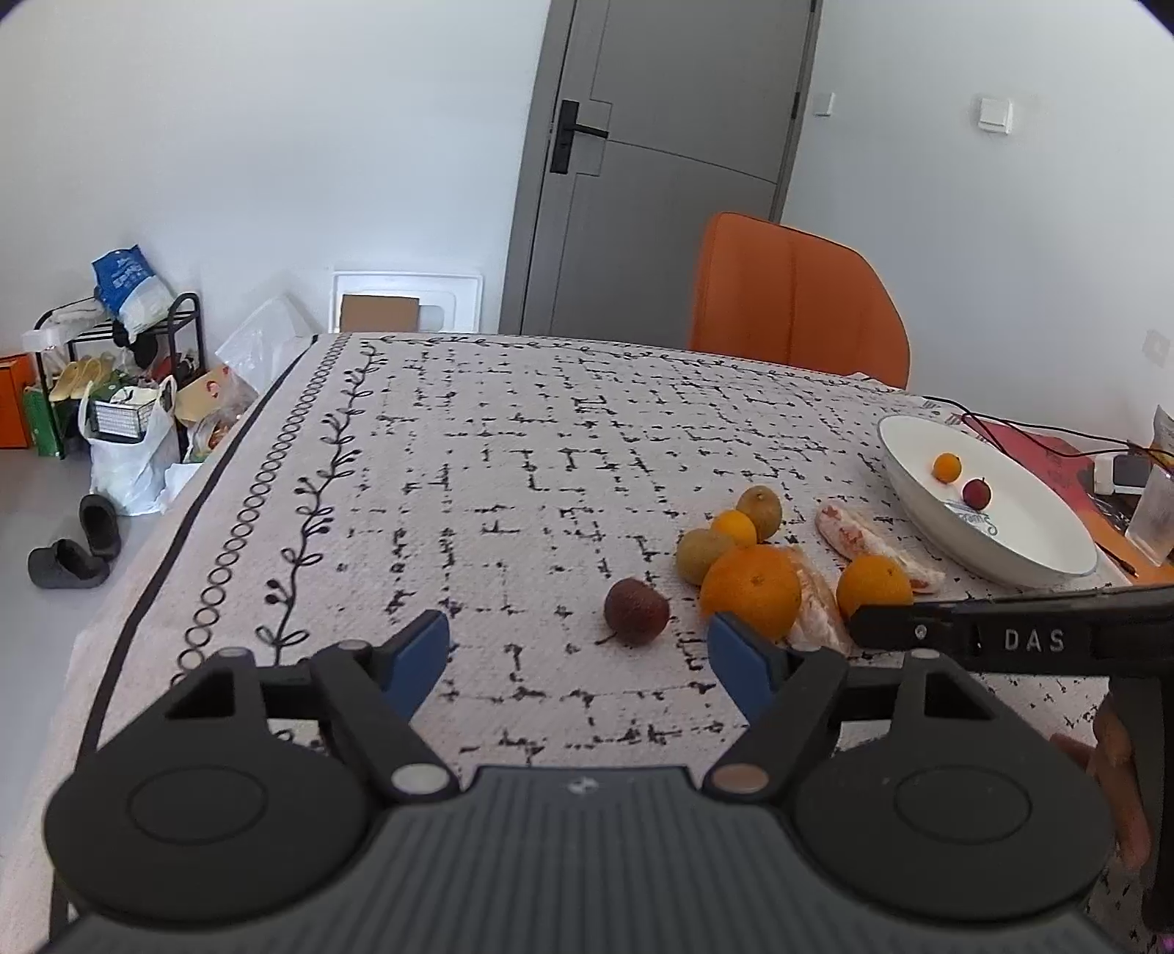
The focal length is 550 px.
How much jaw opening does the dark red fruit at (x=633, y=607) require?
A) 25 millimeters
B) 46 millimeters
A)
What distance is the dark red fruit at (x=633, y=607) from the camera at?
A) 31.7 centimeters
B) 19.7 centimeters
B)
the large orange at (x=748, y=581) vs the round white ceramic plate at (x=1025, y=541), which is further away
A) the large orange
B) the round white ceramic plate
B)
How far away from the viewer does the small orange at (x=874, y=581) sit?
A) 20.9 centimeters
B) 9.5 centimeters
A)
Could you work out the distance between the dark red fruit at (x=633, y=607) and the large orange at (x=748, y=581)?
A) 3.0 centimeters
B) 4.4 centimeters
B)
